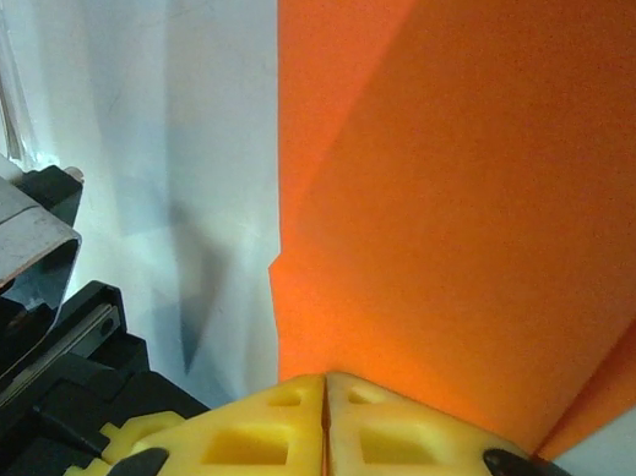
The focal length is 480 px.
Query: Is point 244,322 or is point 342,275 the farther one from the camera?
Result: Point 244,322.
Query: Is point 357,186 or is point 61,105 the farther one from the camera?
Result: Point 61,105.
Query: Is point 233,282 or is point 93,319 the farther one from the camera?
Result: Point 93,319.
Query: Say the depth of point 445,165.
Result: 6.3 cm.
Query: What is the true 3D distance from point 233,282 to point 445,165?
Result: 7.7 cm.
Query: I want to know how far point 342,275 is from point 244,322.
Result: 5.1 cm.
